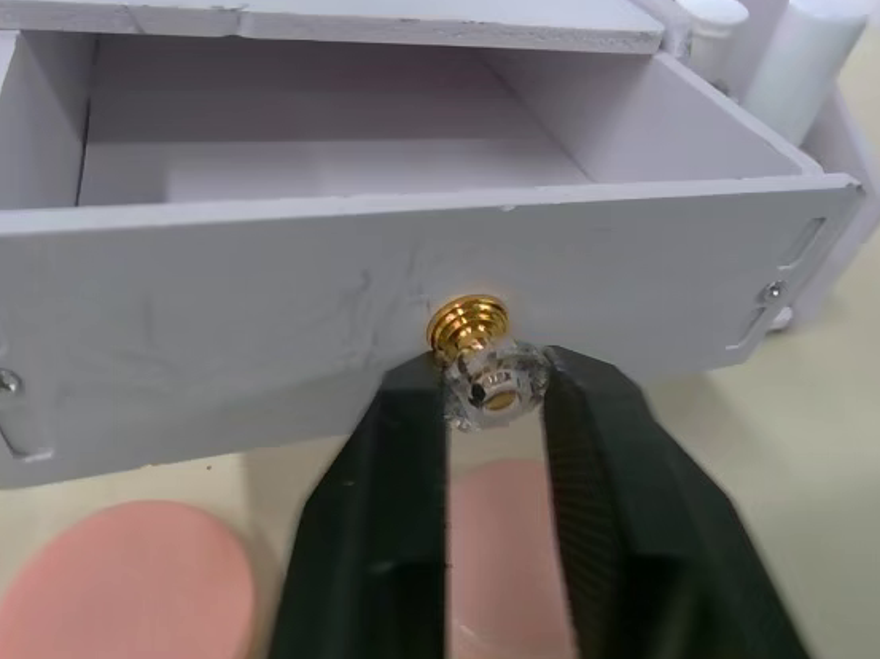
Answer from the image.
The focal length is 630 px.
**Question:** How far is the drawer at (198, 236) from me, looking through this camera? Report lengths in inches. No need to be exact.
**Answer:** 3

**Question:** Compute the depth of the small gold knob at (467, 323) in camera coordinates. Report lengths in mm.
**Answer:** 97

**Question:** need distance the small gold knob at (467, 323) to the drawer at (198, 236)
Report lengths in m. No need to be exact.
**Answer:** 0.04

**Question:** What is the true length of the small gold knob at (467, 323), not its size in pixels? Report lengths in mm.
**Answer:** 13

